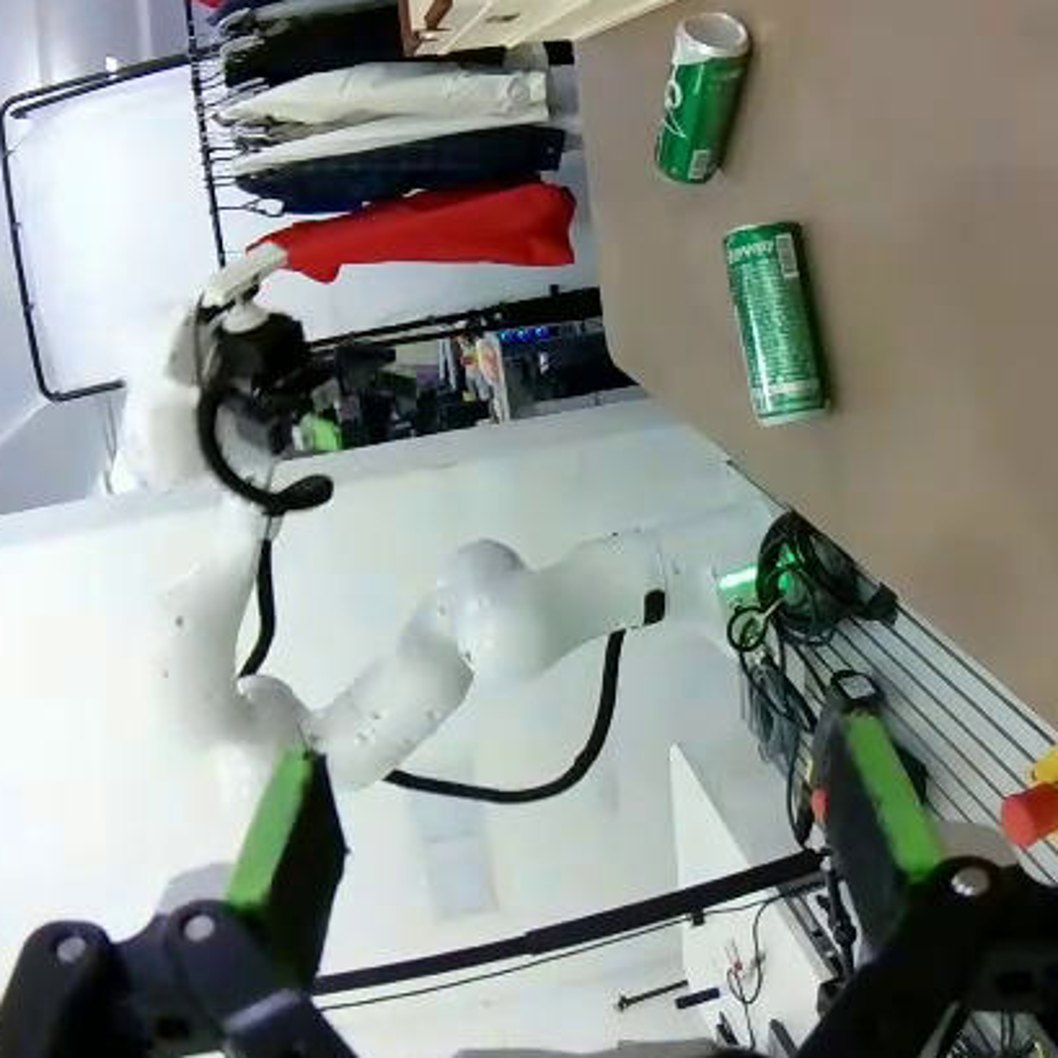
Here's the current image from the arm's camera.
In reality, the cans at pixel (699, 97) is 53 mm wide.
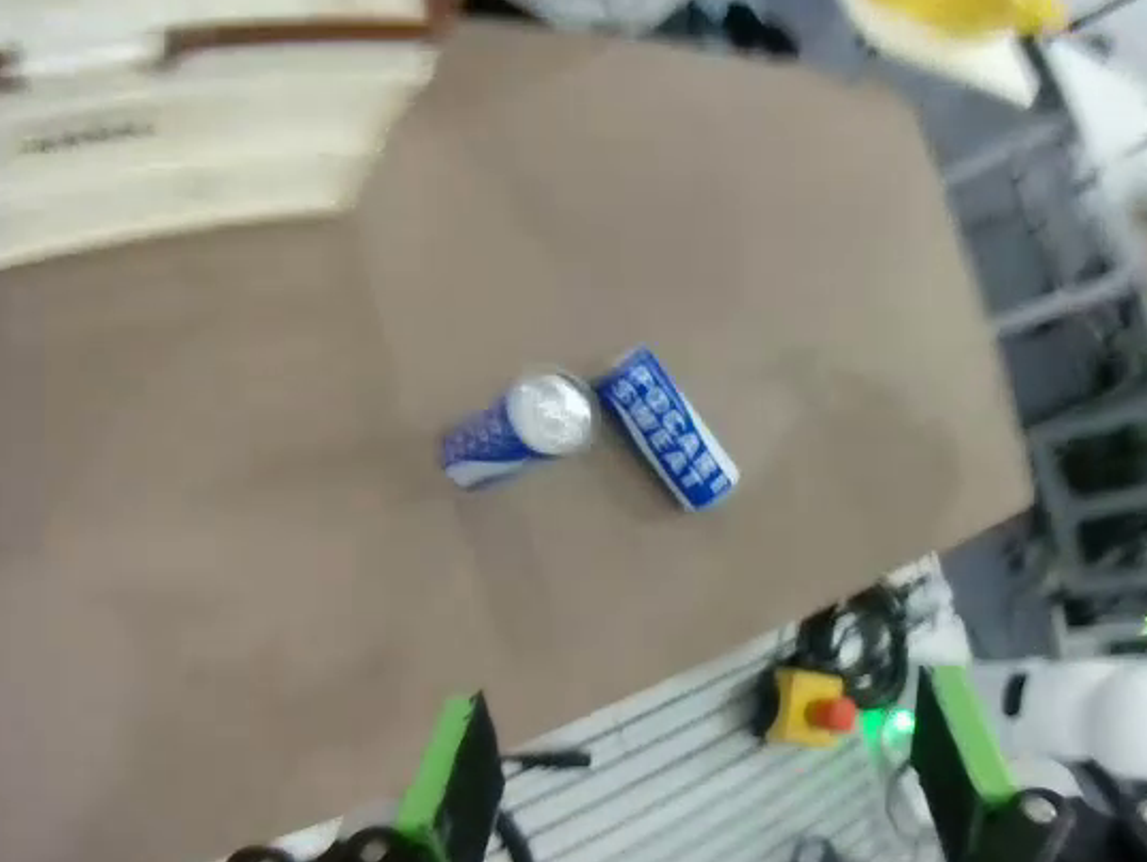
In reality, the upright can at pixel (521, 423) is 41 mm wide.
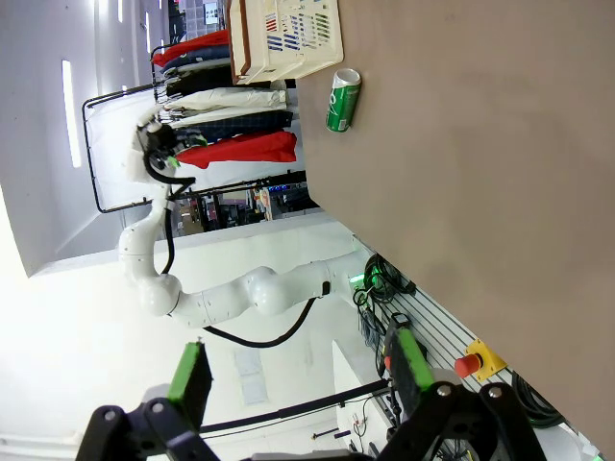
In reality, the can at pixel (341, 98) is 55 mm wide.
